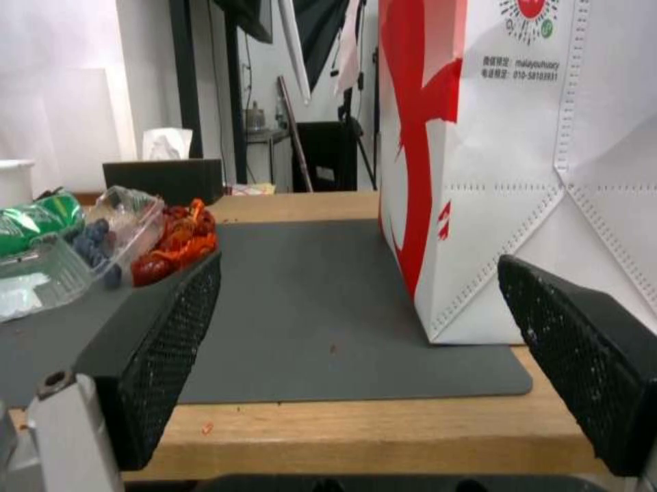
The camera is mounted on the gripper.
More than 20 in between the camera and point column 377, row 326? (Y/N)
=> N
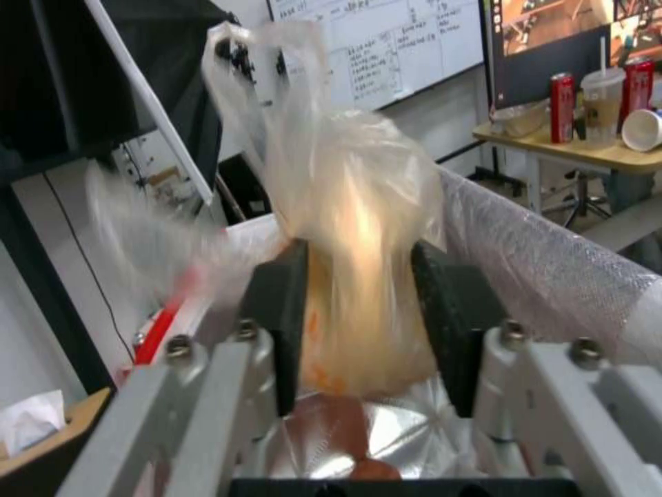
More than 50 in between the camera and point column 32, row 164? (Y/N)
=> N
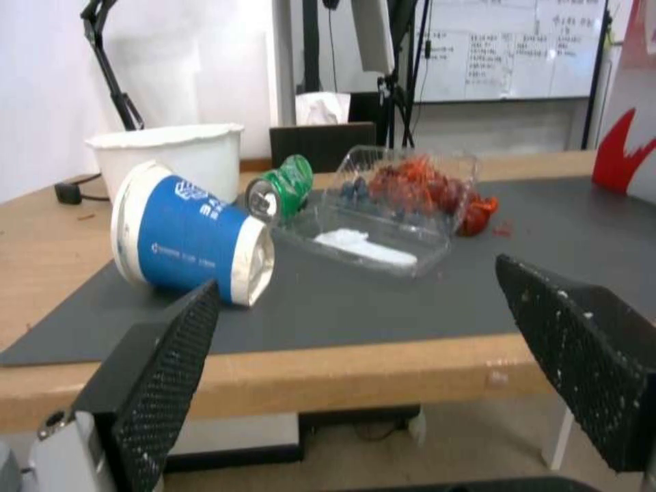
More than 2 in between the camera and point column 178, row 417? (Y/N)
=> Y
